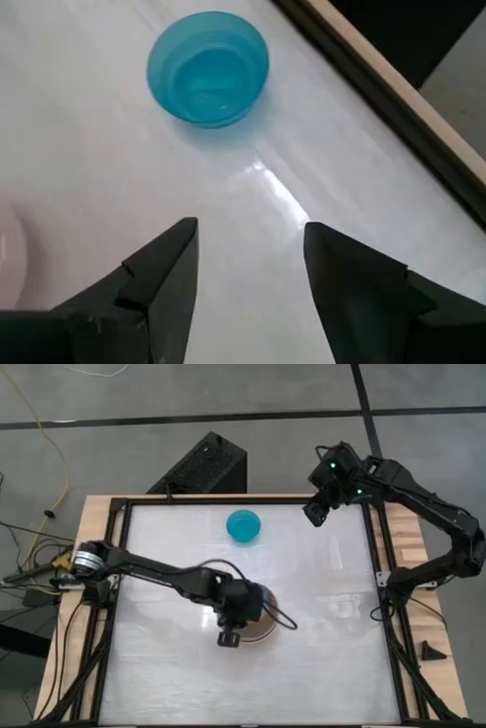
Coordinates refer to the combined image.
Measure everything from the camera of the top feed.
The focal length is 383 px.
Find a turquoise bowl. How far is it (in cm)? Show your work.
Location: (209, 68)
Edges: (181, 119), (234, 14)
Span in pixels = √((234 - 181)² + (119 - 14)²) = 118 px
True span ≈ 12.0 cm
Depth = focal length × true span / span in pixels = 383 × 12.0 / 118 = 38.9 cm
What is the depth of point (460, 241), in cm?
34.1
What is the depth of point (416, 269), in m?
0.341
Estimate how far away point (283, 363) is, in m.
0.334
